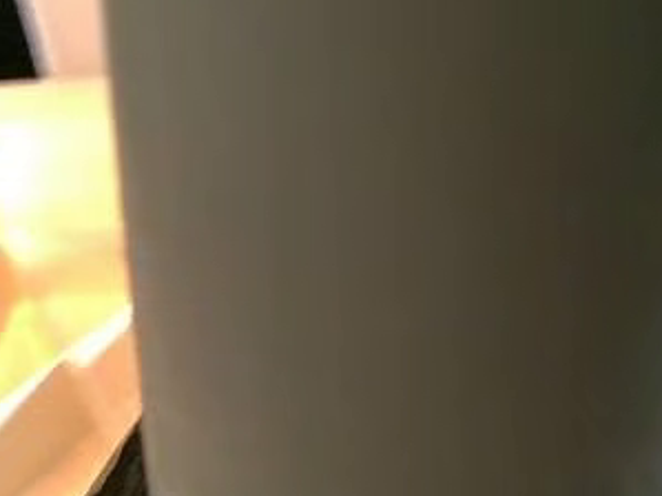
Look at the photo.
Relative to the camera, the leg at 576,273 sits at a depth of 0.05 meters.
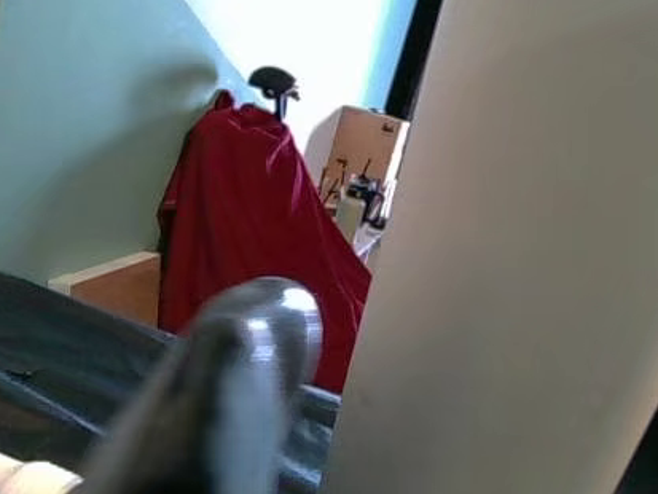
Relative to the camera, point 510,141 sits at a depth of 0.06 meters.
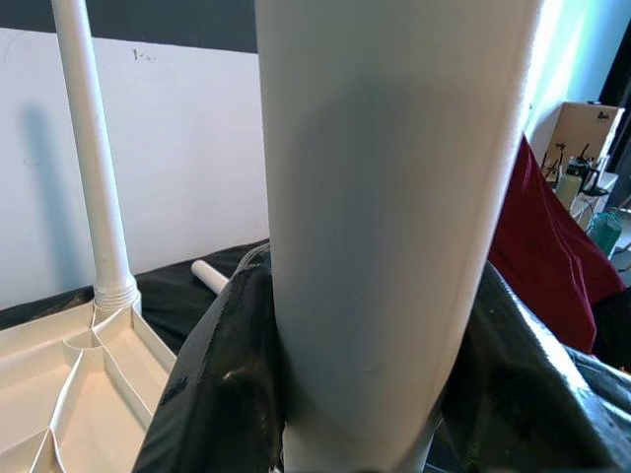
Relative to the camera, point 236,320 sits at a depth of 0.06 meters.
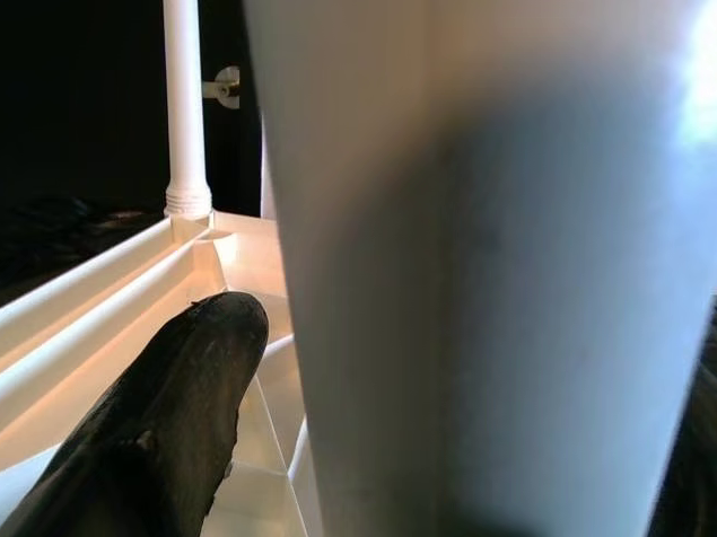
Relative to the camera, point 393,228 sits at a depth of 0.04 meters.
